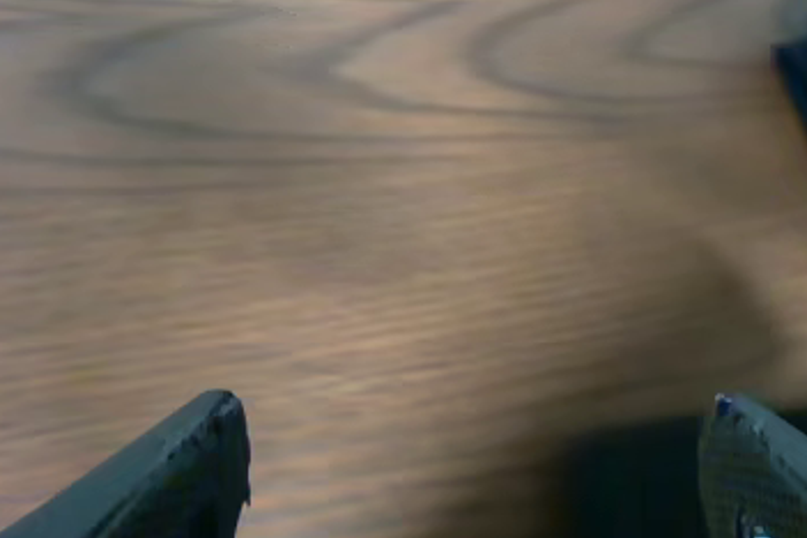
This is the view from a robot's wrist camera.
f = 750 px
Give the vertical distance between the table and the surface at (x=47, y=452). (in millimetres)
approx. 0 mm
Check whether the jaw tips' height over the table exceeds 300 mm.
no
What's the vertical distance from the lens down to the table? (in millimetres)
approx. 330 mm
